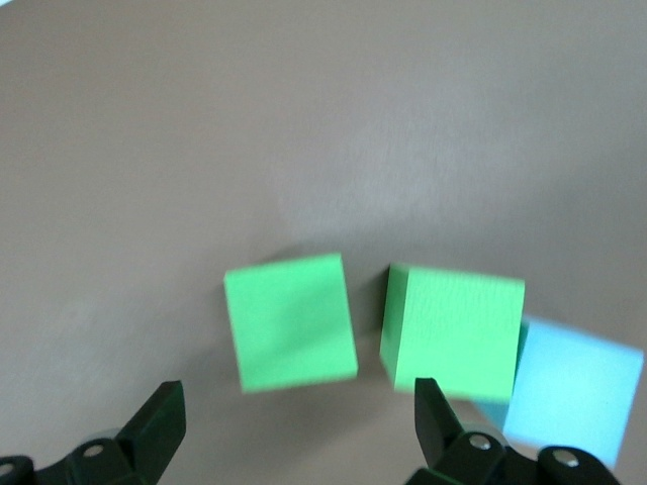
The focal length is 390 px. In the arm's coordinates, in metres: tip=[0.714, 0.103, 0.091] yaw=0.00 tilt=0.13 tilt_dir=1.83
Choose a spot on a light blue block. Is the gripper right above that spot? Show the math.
Light blue block: at (571, 404)
Where the gripper would land: (306, 361)
Error right in the image ≈ 0.137 m
Error up in the image ≈ -0.025 m
Image right, in the arm's axes = (cos(yaw), sin(yaw)) = (cos(0.00), sin(0.00)) = (1.000, 0.000)
Image up, in the arm's axes = (-sin(yaw), cos(yaw)) = (0.000, 1.000)
Move = error right * image right + error up * image up = 0.137 * (1.000, 0.000) + (-0.025) * (0.000, 1.000) = (0.137, -0.025) m
Target = tip + move = (0.714, 0.103) + (0.137, -0.025) = (0.851, 0.078) m
Length of the move = sqrt(0.137^2 + (-0.025)^2) = 0.139 m
Lined up (within 0.02 m)? 0.139 >= 0.02, so no
